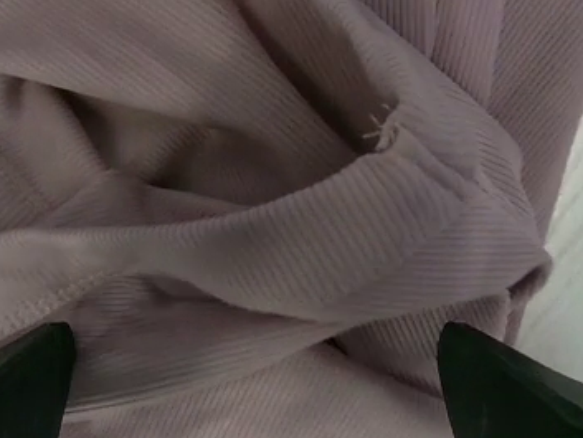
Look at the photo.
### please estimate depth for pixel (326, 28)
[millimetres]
131mm

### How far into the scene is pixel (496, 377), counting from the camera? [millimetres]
117mm

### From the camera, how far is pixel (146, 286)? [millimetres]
141mm

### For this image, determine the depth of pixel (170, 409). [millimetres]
145mm

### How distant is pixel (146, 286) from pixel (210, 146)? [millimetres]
37mm

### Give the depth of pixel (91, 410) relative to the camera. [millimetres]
144mm

